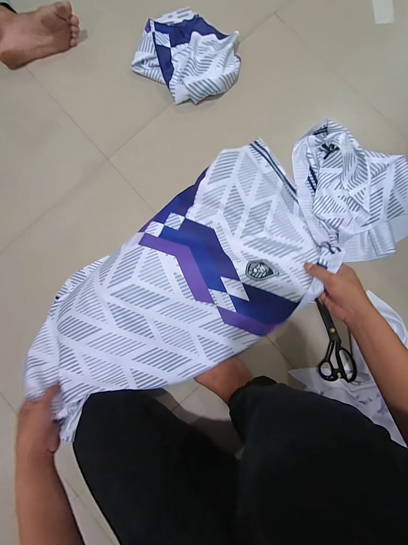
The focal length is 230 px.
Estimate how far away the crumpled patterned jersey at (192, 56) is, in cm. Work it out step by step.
Opposite edges: (131, 64), (240, 64)
Physical size ≈ 28.4 cm
Size in the image = 240 − 131 = 109 px
Distance from the camera = focal length × physical size ÷ size in the image = 230 × 28.4 ÷ 109 = 59.9 cm
